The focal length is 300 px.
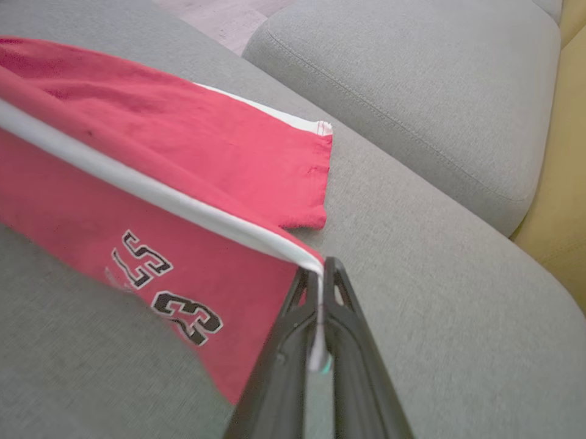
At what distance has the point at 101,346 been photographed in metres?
0.197

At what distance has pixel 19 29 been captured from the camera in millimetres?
326

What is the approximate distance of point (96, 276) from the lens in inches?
8.49

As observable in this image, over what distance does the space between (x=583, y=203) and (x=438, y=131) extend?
9.25 inches

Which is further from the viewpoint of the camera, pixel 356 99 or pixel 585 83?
pixel 585 83

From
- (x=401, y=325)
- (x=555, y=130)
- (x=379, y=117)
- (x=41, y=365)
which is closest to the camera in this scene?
(x=41, y=365)

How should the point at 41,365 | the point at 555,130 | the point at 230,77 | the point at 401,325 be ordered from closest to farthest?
the point at 41,365
the point at 401,325
the point at 230,77
the point at 555,130

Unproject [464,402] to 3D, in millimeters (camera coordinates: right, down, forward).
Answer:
(150, 160, 238)

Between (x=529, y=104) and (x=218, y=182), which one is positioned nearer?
(x=218, y=182)

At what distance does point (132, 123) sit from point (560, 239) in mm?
555

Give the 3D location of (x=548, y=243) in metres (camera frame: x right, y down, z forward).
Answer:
(0.388, 0.035, 0.421)

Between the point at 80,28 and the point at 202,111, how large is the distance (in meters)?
0.183

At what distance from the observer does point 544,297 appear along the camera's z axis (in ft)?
1.088

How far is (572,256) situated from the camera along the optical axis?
387 mm

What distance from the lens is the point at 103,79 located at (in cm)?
29.6

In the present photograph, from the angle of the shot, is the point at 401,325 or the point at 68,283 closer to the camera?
the point at 68,283

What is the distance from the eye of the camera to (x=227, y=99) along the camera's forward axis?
330 mm

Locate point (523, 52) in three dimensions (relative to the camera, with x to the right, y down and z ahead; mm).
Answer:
(655, -480, 826)

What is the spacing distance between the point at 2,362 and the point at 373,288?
268 mm

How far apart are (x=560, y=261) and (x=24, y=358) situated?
23.52 inches

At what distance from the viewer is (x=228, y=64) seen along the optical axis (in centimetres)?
38.2

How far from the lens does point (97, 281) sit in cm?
21.5

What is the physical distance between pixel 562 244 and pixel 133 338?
1.763 feet
